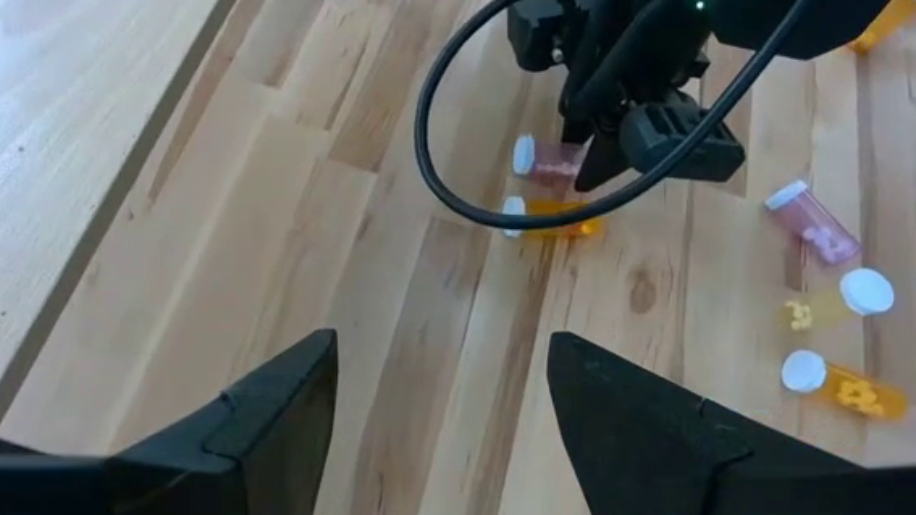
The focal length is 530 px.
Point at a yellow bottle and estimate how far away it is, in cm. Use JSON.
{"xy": [813, 376], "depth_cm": 32.6}
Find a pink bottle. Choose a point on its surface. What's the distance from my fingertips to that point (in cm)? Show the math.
Where the fingertips would meet: at (454, 357), depth ≈ 11.0 cm
Pink bottle: at (810, 221), depth ≈ 37.2 cm
Forward = object depth − fingertip depth = 37.2 − 11.0 = 26.2 cm
Right of the fingertips ≈ 28.1 cm
Down from the fingertips ≈ -5.0 cm
Total distance = √(forward² + right² + down²) = √(26.2² + 28.1² + (-5.0)²) = 38.7 cm
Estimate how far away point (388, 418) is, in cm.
31.9
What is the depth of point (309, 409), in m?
0.081
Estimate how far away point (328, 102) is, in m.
0.387
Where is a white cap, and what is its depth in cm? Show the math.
Position in the image: (866, 291)
Edge pixels: (861, 268), (872, 313)
Apparent span = √((872 − 861)² + (313 − 268)²) = 46 px
Real span ≈ 2.7 cm
Depth = focal length × real span / apparent span = 530 × 2.7 / 46 = 31.1 cm
